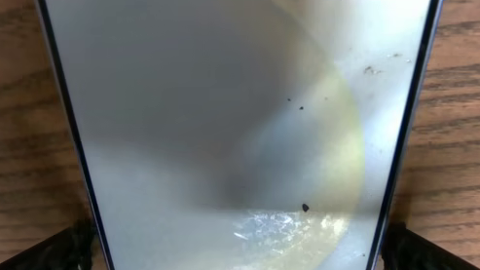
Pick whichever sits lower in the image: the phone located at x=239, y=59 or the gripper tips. The gripper tips.
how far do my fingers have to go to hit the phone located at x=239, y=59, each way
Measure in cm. 0.1 centimeters right, 5.7 centimeters up, 0.8 centimeters back.
